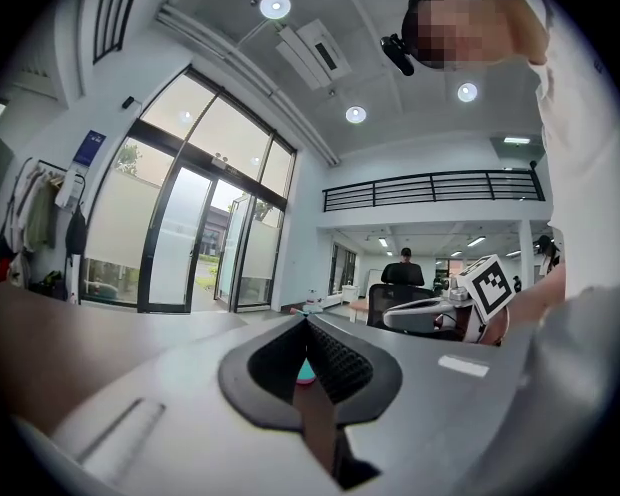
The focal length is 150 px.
Guess how far pixel (216, 250) is from the lens.
2.81 m
distance from camera to pixel (381, 201)?
3.65 m
depth of the person at pixel (405, 269)
1.09 m
Where along the depth axis is pixel (265, 175), counting from the camera?
3.19 m
distance from camera to pixel (259, 259)?
3.11 m
Tell me the distance from the camera to pixel (307, 273).
4.06 m
